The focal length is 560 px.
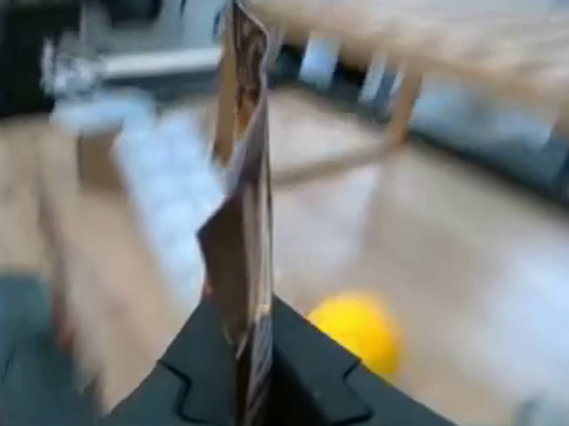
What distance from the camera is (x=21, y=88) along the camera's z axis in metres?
0.553

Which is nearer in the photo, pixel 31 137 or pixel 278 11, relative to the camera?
pixel 278 11

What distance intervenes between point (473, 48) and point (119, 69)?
525 mm

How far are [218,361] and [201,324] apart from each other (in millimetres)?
14

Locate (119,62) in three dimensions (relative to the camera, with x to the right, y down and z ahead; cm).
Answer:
(-22.4, -20.4, 72.6)

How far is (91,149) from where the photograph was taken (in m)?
0.426

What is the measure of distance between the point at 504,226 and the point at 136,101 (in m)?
0.332

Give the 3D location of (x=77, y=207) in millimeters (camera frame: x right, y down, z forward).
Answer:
(-164, -4, 421)

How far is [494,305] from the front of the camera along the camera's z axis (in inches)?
15.77

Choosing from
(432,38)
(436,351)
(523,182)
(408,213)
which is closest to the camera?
(432,38)

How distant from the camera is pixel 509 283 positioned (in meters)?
0.428

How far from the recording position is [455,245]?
1.517 feet

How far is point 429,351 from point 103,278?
0.207 meters

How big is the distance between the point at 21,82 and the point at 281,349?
572 mm

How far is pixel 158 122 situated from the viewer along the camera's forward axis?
0.416 metres

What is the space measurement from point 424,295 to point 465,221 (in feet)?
0.432

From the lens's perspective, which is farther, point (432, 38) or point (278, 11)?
point (278, 11)

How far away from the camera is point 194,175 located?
15.07 inches

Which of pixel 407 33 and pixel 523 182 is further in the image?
pixel 523 182

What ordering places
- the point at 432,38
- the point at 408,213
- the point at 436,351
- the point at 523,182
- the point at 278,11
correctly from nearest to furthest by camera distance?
the point at 432,38
the point at 436,351
the point at 278,11
the point at 408,213
the point at 523,182

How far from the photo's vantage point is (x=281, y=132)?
0.625m

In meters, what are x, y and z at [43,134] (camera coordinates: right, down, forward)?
(-0.241, -0.080, 0.527)

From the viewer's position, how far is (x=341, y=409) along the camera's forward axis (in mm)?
64
